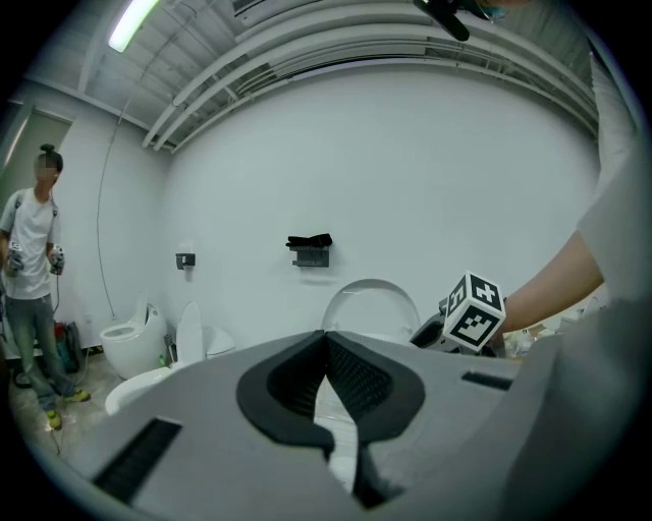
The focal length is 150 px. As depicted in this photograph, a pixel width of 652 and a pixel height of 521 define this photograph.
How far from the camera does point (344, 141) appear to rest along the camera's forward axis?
0.76 meters

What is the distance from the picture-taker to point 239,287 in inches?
35.78

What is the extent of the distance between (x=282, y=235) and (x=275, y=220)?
10.8 centimetres

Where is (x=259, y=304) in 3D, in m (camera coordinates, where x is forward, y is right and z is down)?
(0.858, -0.381, 0.284)

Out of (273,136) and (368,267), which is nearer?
(368,267)

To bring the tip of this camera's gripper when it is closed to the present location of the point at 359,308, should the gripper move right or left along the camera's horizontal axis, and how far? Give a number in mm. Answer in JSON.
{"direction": "right", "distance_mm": 122}

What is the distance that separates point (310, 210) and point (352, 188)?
0.816 ft

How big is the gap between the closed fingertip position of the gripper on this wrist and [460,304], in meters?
0.18

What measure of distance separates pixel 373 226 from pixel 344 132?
0.61m

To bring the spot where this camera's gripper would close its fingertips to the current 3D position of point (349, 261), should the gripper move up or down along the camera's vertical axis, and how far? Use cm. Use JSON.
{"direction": "up", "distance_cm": 3.6}

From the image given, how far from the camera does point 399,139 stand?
2.210ft

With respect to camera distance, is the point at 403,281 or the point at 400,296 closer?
the point at 400,296

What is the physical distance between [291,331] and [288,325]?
0.124 ft

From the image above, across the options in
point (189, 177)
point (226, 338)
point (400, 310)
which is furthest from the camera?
point (189, 177)

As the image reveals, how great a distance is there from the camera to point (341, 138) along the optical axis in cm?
77.0

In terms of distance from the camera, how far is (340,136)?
77.3 cm

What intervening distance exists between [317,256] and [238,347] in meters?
0.85

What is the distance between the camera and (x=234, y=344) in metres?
0.68

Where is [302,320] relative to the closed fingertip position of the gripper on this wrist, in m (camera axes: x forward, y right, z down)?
(0.664, -0.119, 0.279)

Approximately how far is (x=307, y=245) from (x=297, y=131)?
0.82 metres

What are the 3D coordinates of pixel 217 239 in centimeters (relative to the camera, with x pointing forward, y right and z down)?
(99.8, -77.5, -13.0)

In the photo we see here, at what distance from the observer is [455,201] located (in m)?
0.58

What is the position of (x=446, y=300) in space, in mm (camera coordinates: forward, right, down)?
(218, 213, 75)

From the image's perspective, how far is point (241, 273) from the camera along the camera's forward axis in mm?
909

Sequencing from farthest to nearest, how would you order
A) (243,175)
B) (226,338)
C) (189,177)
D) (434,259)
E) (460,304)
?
1. (189,177)
2. (243,175)
3. (226,338)
4. (434,259)
5. (460,304)

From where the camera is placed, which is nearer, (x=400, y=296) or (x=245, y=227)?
(x=400, y=296)

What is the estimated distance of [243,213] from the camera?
932 millimetres
